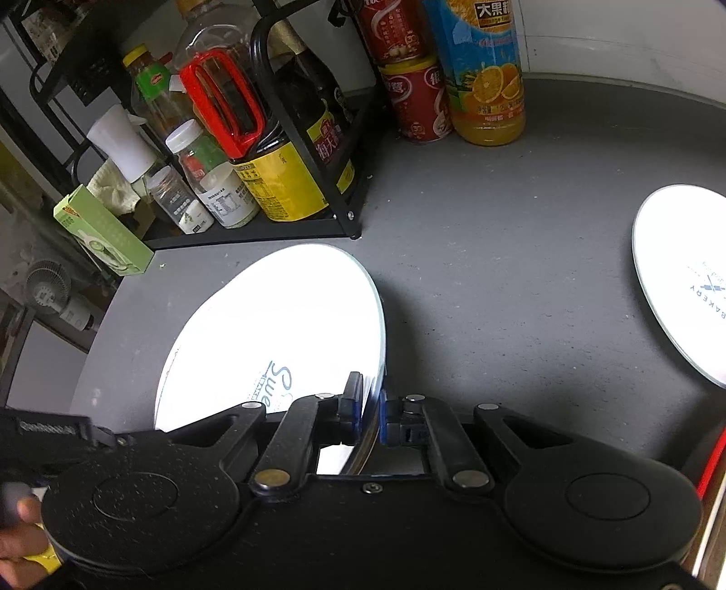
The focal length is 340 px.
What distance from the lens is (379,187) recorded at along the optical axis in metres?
0.31

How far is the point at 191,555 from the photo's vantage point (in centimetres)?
3.2

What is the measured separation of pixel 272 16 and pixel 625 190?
0.31 m

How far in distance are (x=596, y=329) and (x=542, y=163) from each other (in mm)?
167

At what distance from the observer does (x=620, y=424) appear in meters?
0.15

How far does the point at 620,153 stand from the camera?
9.52 inches

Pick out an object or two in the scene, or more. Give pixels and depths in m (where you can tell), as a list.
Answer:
- smaller plate (685, 286)
- grey table (477, 272): 0.232 m

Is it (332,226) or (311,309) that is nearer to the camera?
(311,309)

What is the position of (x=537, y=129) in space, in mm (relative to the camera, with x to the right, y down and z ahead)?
(172, -176, 290)

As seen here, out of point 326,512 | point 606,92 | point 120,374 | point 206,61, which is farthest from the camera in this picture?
point 120,374

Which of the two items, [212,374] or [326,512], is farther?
[212,374]

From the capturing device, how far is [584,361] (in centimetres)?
17.5

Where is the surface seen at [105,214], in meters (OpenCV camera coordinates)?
(-0.347, -0.108, 0.327)

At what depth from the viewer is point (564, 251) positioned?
216 millimetres

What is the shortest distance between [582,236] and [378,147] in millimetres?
235

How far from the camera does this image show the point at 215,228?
1.189 ft

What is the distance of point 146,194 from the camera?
1.086 ft

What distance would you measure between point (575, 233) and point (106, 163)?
0.60 m
